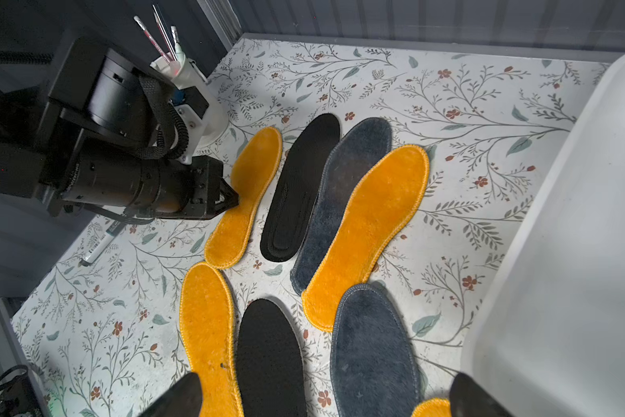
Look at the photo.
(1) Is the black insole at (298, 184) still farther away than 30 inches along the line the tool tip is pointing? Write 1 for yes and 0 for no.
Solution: 0
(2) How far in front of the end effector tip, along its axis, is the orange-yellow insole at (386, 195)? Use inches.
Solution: 9.9 inches.
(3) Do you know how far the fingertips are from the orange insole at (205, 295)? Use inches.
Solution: 12.3 inches.
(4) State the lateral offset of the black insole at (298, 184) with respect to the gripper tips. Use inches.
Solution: 1.8 inches to the left.
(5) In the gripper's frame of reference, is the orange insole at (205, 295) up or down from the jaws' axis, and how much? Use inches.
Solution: 5.5 inches down.
